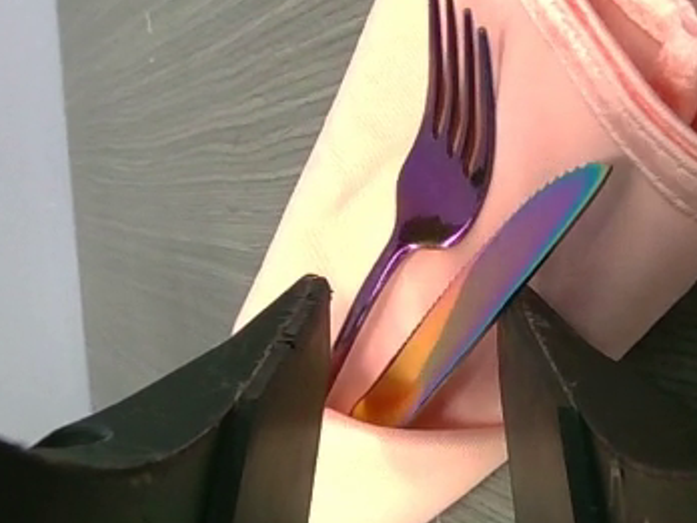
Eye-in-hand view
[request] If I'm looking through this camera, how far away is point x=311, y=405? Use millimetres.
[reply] Estimated at 137 mm.
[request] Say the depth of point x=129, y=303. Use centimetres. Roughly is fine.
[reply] Roughly 47 cm.
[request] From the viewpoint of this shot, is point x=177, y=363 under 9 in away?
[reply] No.
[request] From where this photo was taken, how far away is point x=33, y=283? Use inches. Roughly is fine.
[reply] Estimated at 25 in.
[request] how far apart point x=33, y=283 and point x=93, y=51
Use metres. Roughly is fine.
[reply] Approximately 0.24 m.
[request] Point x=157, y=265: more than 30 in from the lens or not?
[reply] No.
